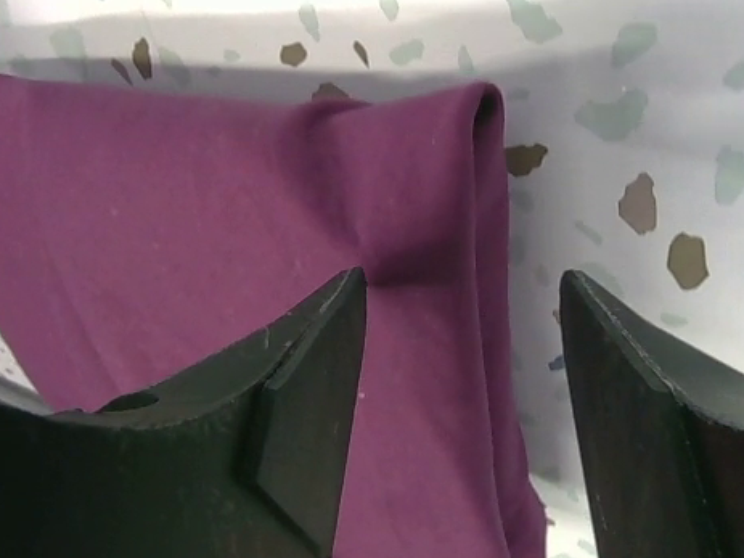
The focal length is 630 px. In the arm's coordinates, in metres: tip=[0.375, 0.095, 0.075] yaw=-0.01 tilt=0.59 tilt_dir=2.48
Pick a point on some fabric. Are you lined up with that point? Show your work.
Fabric: pixel (130, 230)
Where the gripper would land: (561, 173)
Error right in the picture ≈ -0.129 m
Error up in the picture ≈ -0.024 m
Picture right, in the arm's axes = (cos(yaw), sin(yaw)) = (cos(-0.01), sin(-0.01)) = (1.000, -0.010)
Picture up, in the arm's axes = (-sin(yaw), cos(yaw)) = (0.010, 1.000)
Move = error right × picture right + error up × picture up = -0.129 × (1.000, -0.010) + (-0.024) × (0.010, 1.000) = (-0.129, -0.023) m
Target = tip + move = (0.375, 0.095) + (-0.129, -0.023) = (0.246, 0.072) m
Distance to move = √((-0.129)² + (-0.023)²) = 0.131 m
Lined up (within 0.02 m)? 0.131 ≥ 0.02, so no
